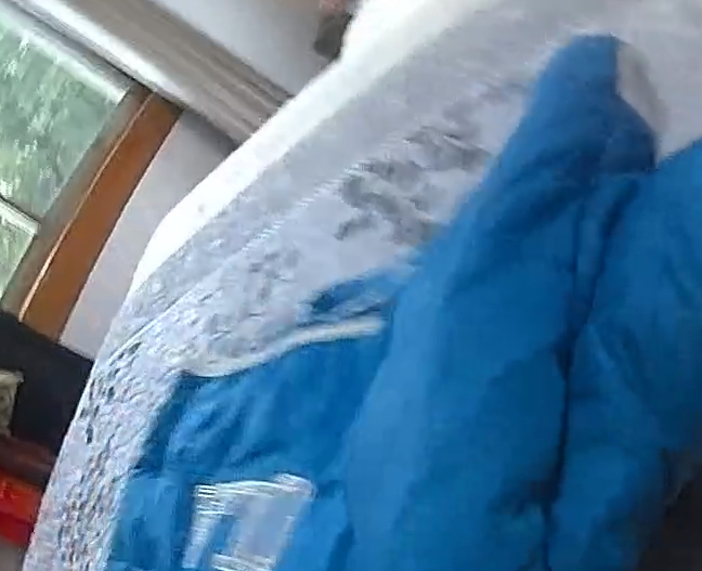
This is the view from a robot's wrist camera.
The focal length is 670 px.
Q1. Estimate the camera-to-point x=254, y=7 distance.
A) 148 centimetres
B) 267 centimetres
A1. B) 267 centimetres

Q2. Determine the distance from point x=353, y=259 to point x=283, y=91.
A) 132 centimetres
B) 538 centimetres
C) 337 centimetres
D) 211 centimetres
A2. D) 211 centimetres

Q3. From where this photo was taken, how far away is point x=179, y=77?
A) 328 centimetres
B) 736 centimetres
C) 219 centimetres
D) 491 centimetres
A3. C) 219 centimetres

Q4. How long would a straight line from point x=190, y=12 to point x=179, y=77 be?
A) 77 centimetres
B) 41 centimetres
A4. B) 41 centimetres

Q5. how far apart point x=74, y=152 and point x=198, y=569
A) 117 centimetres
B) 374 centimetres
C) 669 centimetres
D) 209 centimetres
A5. D) 209 centimetres

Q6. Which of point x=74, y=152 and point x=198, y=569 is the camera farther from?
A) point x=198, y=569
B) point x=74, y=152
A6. B) point x=74, y=152

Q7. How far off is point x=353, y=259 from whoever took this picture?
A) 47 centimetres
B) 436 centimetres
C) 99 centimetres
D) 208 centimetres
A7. A) 47 centimetres

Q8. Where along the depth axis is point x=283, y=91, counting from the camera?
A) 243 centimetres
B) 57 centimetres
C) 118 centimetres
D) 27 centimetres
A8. A) 243 centimetres

